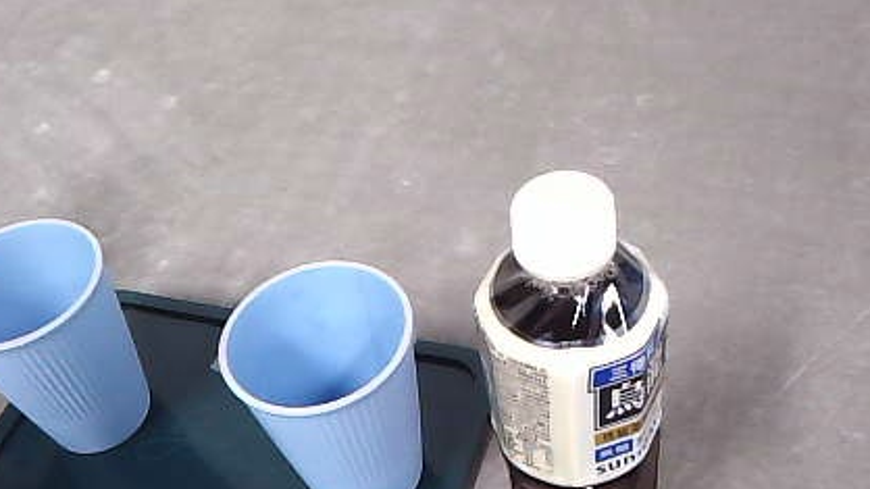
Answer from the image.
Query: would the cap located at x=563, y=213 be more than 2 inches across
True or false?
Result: False.
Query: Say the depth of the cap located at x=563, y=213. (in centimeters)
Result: 27.3 centimeters.
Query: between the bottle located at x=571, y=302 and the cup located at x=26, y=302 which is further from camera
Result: The cup.
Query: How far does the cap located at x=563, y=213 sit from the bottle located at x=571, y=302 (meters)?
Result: 0.029 meters.
